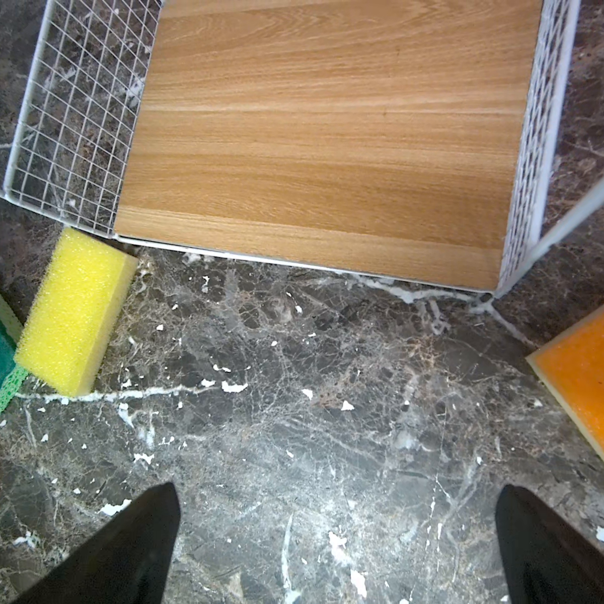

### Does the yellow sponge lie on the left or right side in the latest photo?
left

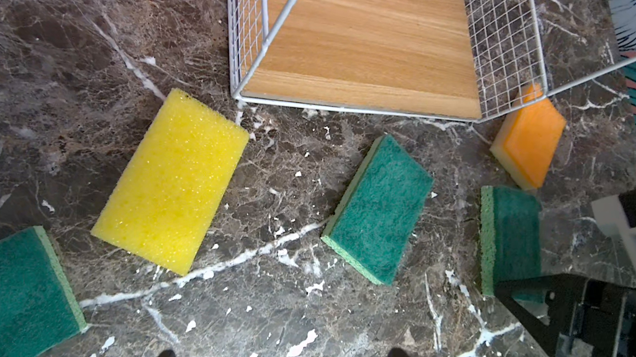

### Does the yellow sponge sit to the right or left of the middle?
left

